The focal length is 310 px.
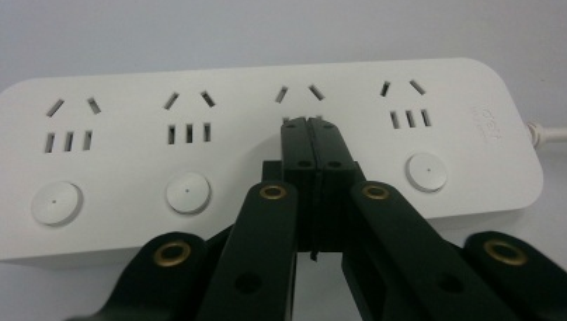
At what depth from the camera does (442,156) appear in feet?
0.37

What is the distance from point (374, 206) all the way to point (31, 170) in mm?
113

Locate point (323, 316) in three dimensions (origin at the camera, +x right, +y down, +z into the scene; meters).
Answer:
(0.016, 0.061, 0.119)

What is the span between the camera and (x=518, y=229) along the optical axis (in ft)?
0.44

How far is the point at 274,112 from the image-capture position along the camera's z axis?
11.7 cm

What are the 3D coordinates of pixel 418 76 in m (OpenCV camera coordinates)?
(0.057, -0.035, 0.127)

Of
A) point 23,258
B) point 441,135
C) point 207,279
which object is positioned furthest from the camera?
point 441,135

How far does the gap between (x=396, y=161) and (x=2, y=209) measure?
13.4cm

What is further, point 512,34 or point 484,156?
point 512,34

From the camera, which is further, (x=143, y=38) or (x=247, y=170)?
(x=143, y=38)

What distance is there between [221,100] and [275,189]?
0.182 ft

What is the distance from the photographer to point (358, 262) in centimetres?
7.5

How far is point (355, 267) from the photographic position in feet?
0.25

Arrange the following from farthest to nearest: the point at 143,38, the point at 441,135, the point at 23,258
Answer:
the point at 143,38, the point at 441,135, the point at 23,258

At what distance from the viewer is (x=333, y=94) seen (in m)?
0.12

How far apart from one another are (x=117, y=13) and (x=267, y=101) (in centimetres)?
12.3

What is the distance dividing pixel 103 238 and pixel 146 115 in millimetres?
46

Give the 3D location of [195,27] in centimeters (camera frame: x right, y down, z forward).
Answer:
(-5.0, -7.6, 17.4)

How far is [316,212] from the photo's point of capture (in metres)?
0.08

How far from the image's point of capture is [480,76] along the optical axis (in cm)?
12.8

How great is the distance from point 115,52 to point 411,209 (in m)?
0.17

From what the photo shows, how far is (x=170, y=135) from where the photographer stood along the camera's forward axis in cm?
11.4

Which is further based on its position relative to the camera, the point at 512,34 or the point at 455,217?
the point at 512,34
